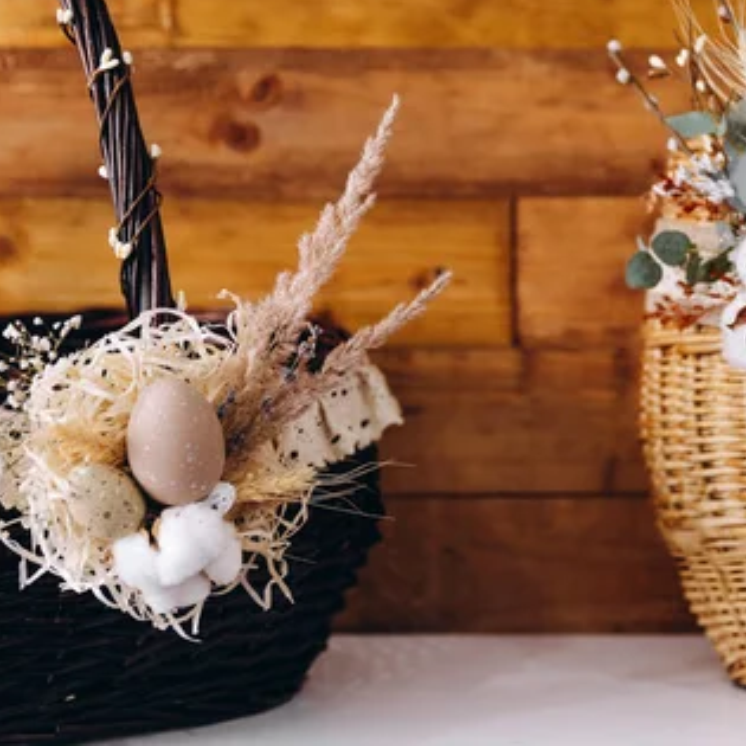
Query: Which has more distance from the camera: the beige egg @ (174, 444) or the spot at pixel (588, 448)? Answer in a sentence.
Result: Of the spot at pixel (588, 448) and the beige egg @ (174, 444), the camera is farther from the spot at pixel (588, 448).
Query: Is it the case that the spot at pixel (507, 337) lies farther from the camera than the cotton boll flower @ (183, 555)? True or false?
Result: true
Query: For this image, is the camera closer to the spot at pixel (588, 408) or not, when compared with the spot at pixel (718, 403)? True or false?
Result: false
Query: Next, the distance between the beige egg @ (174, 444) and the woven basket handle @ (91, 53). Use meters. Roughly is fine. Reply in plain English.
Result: Straight-line distance, the beige egg @ (174, 444) to the woven basket handle @ (91, 53): 0.2 m.
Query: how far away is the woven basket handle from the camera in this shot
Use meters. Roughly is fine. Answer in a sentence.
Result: In this image, the depth of the woven basket handle is roughly 1.2 m.
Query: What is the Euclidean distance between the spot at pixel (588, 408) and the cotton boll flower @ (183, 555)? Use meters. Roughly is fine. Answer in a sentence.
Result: The actual distance between the spot at pixel (588, 408) and the cotton boll flower @ (183, 555) is close to 0.5 m.
